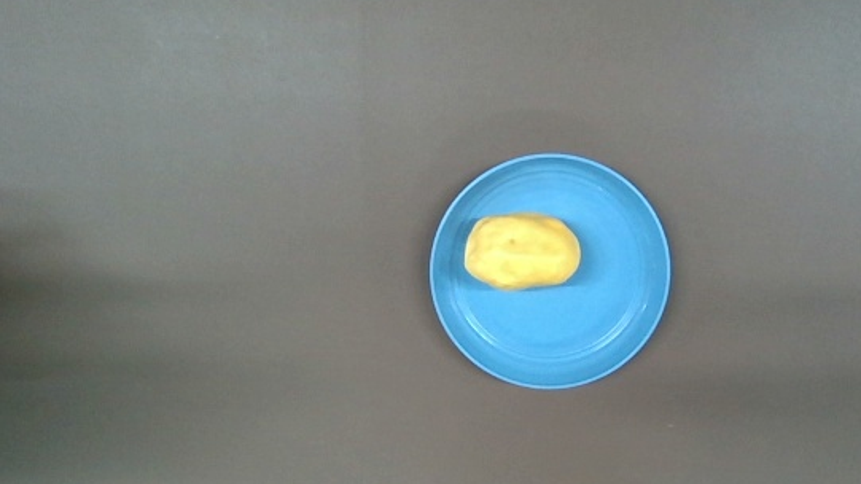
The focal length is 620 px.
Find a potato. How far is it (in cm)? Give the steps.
Position in the image: (521, 250)
Opposite edges: (465, 252), (580, 252)
Size in pixels = 580 - 465 = 115 px
True size ~ 9.0 cm
Distance from the camera = focal length * true size / size in pixels = 620 * 9.0 / 115 = 48.5 cm
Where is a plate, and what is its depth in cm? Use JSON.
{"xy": [605, 320], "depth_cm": 54.0}
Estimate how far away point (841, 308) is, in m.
0.535
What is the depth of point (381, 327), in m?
0.551
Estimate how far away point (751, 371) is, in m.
0.550
